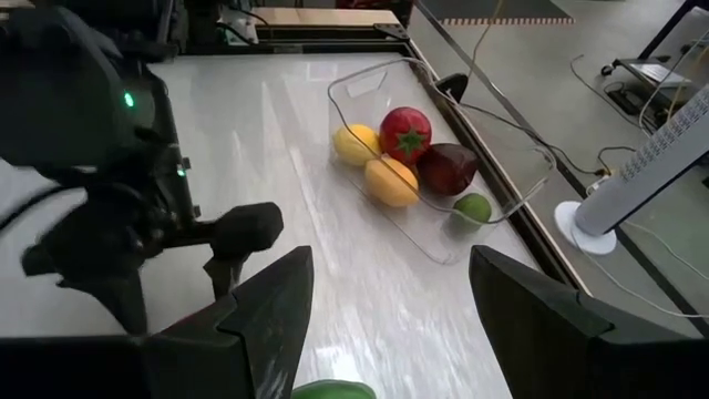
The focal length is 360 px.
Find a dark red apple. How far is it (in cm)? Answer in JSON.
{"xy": [447, 165], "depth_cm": 46.3}
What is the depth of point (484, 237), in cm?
46.6
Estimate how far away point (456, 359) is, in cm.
36.1
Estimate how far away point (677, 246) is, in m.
1.772
